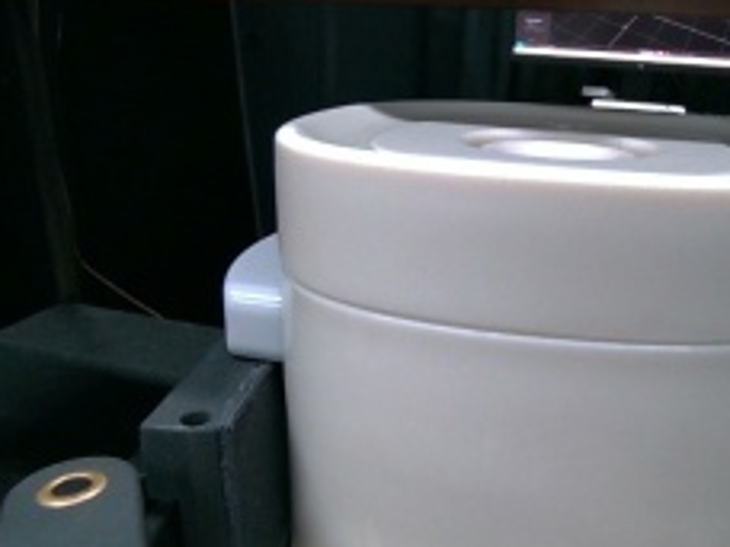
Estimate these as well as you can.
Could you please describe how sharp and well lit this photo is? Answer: The photo is rather soft and grainy, with a dark background and a brighter foreground.
How far off is the point at 216,398 from whoever took this picture? In cm, please. Answer: ~8.1 cm
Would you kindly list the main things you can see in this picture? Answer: I can see a large white rounded container with a side latch or tab, dark gripper-like parts, one with a brass-coloured ring, and part of a lit screen.
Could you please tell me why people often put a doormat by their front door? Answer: People use a doormat so that shoes can be wiped clean before anyone walks inside.
how about the white canister at 555,391, is it farther than 9 cm from the camera
Write 1 for yes and 0 for no. Answer: 0
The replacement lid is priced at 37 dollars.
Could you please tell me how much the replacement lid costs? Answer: The replacement lid costs 37 dollars.
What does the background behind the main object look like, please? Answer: Dark, with part of a lit screen
